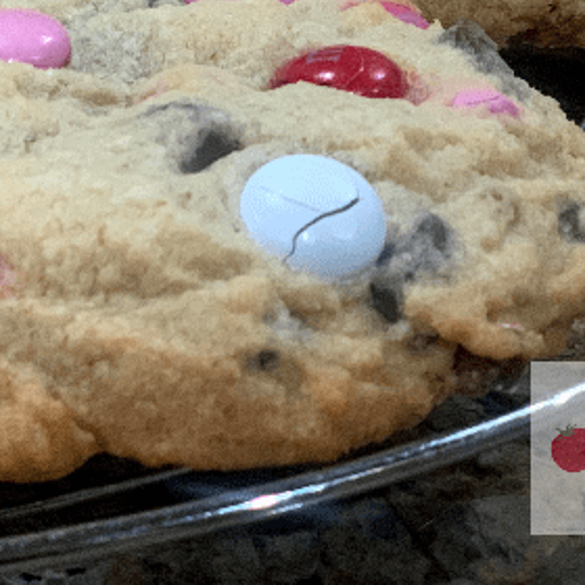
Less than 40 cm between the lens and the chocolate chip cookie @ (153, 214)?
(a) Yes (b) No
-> a
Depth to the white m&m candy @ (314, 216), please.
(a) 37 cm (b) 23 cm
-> b
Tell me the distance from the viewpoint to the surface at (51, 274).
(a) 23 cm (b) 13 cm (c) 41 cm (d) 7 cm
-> a
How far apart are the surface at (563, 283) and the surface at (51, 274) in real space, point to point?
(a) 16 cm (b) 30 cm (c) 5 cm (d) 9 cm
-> c
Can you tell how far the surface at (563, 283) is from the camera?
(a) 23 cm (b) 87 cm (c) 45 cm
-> a
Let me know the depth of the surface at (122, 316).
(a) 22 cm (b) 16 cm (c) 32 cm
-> a
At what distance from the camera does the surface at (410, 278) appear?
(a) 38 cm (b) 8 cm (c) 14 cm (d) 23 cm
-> d
